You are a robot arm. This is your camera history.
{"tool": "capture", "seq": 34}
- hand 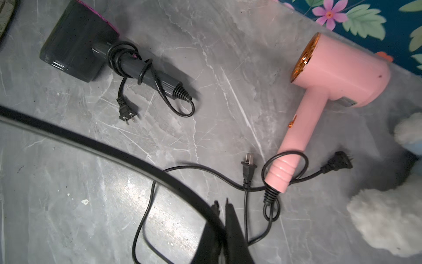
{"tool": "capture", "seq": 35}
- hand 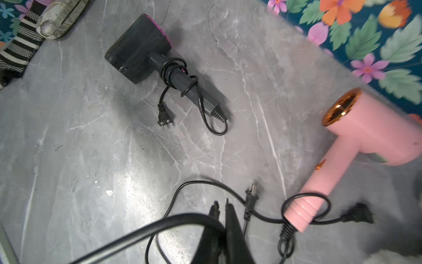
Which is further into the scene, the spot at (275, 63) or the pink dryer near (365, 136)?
the spot at (275, 63)
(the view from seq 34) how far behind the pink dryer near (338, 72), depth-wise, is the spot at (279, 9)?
4.0 in
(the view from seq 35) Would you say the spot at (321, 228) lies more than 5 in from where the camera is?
yep
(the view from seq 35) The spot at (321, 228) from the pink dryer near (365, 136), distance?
6.3 in
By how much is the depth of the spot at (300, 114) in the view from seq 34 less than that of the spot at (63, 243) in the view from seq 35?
1.6 in
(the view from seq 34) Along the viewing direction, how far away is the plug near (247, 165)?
10.1 in
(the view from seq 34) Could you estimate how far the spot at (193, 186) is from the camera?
10.5 in
